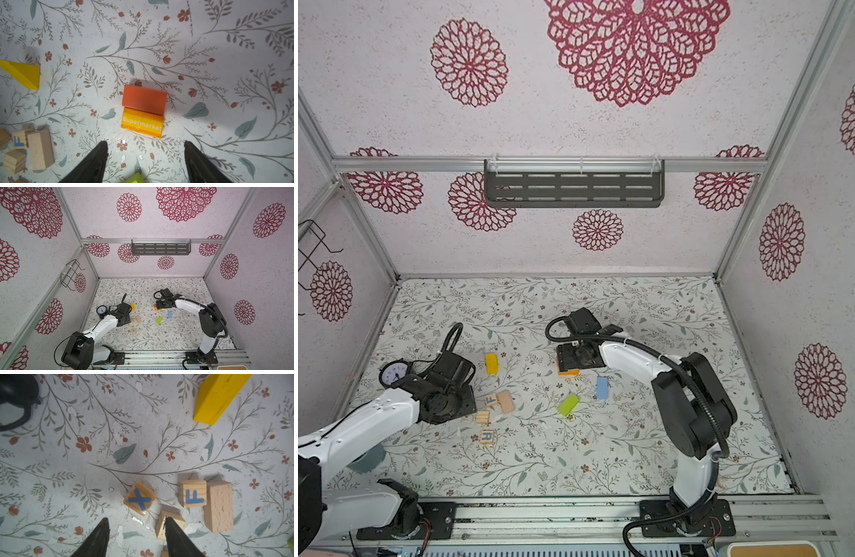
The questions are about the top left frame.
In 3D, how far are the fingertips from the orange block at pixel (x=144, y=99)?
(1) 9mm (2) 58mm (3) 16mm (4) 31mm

(2) 58mm

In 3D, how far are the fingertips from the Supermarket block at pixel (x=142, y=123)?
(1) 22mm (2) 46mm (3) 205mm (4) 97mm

(2) 46mm

